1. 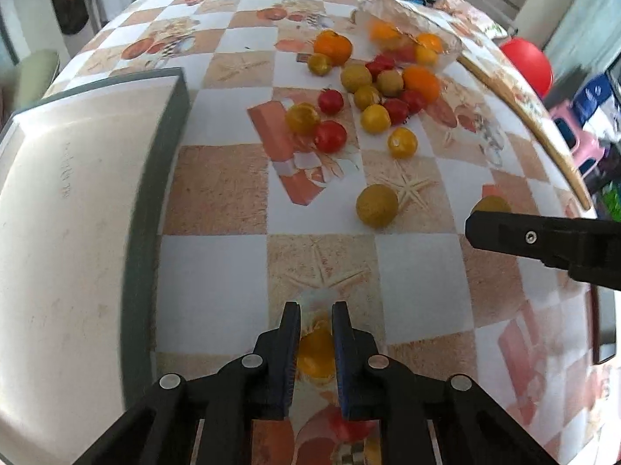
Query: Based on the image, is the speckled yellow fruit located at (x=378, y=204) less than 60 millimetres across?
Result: yep
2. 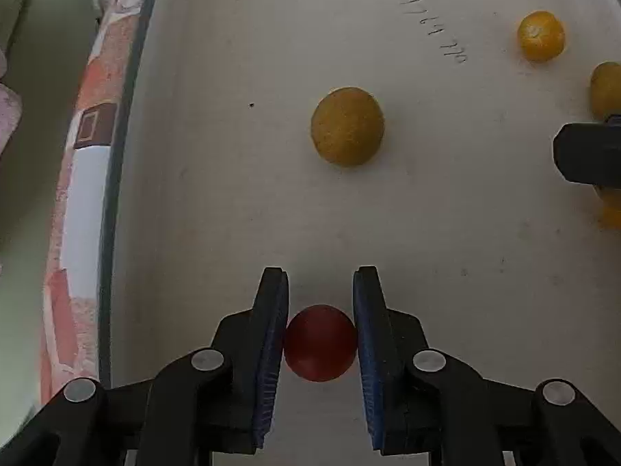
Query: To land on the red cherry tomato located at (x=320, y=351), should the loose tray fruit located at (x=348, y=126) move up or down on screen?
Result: down
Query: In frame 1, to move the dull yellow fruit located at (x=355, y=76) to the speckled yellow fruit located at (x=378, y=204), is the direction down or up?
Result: down
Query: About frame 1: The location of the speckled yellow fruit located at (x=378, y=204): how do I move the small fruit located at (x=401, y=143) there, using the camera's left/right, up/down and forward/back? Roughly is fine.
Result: left: 26 millimetres / down: 48 millimetres / back: 26 millimetres
